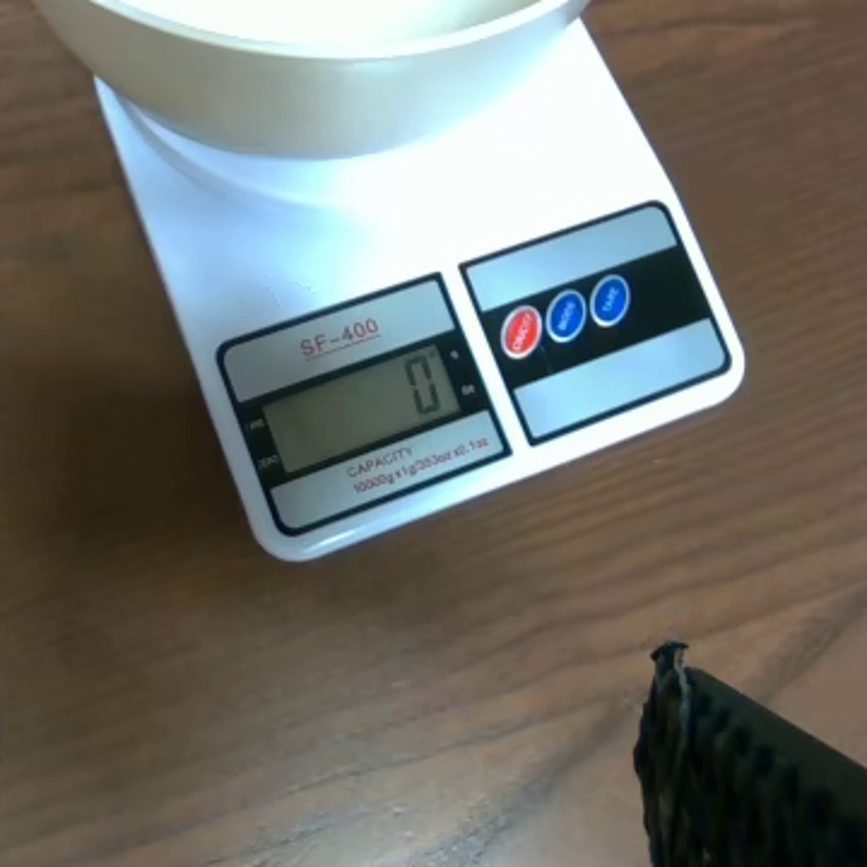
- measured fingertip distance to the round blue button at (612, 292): 174 mm
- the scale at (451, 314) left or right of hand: right
